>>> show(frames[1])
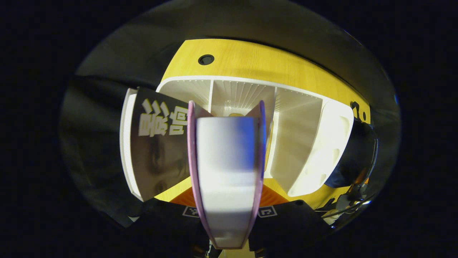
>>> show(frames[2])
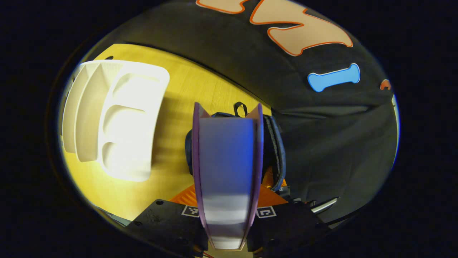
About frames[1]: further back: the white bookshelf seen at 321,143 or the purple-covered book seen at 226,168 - The white bookshelf
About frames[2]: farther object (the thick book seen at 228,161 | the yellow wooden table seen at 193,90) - The yellow wooden table
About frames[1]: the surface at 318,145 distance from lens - 15.2 centimetres
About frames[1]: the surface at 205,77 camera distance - 13.0 centimetres
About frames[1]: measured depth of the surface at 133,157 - 8.9 centimetres
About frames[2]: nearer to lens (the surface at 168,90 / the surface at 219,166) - The surface at 219,166
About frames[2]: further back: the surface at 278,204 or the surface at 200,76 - The surface at 200,76
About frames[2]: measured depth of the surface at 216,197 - 6.5 centimetres
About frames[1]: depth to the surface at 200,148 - 6.7 centimetres
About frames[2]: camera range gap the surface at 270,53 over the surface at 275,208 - 17.6 centimetres
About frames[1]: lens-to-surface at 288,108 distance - 24.3 centimetres
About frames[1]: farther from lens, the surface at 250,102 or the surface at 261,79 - The surface at 261,79
